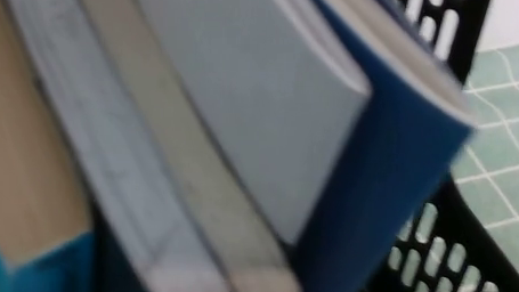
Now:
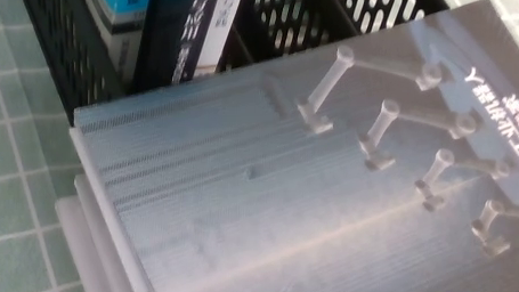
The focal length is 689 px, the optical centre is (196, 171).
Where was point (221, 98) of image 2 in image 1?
out of view
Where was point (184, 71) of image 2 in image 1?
out of view
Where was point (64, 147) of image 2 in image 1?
out of view
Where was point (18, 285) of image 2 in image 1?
out of view
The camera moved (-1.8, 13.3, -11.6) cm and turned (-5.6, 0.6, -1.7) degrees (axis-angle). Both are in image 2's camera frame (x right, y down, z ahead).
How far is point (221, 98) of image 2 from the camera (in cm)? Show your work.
Same point in image 1: out of view, so can't triangulate
Depth ~ 34.4 cm
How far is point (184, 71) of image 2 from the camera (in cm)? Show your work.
Same point in image 1: out of view, so can't triangulate
Depth ~ 34.5 cm
